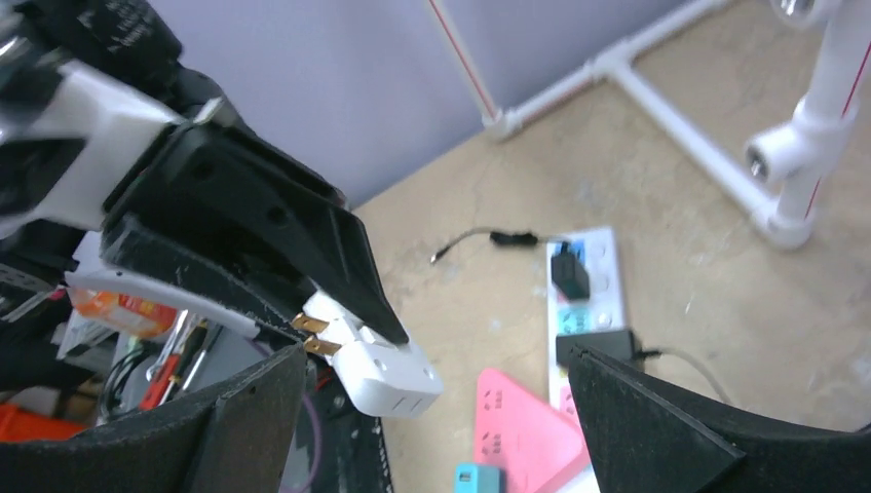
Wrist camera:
**In a left-to-right mirrored copy of this picture, which half holds the white power strip @ column 578, row 317: left or right?**
left

**Which direction in the camera image, right or left, would you advise sending the gripper so it ends up farther from the pink triangular power strip @ column 530, row 444?**
left

**For the plug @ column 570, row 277 to come early in a sideways sweep across the picture, which side should the sweep start on, left or right?**
right

**In a y-up frame laid over the photo, is the y component of the offset vector from the plug toward the pink triangular power strip @ column 530, row 444 positive or negative?**
negative

